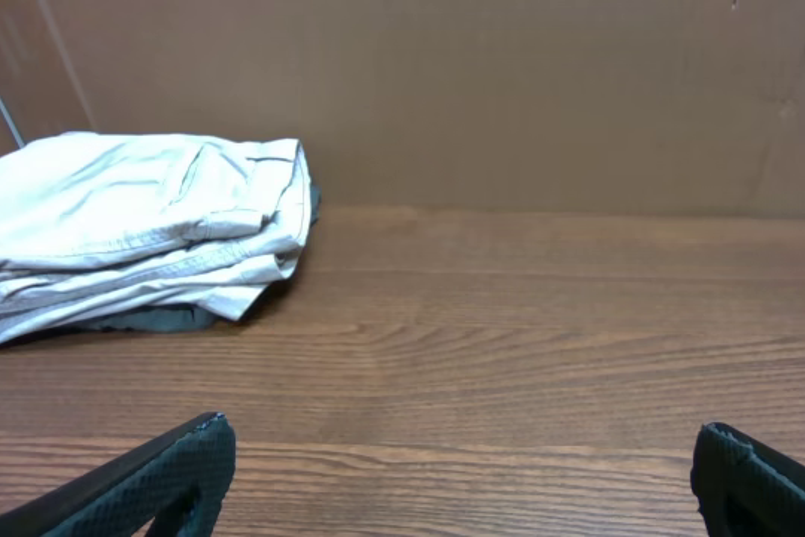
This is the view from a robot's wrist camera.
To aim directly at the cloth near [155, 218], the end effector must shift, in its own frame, down.
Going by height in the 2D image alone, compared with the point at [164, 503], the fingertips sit higher.
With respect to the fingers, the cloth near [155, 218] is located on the left.
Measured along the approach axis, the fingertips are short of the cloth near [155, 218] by 11.5 inches.
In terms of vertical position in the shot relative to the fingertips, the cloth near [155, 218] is further up.
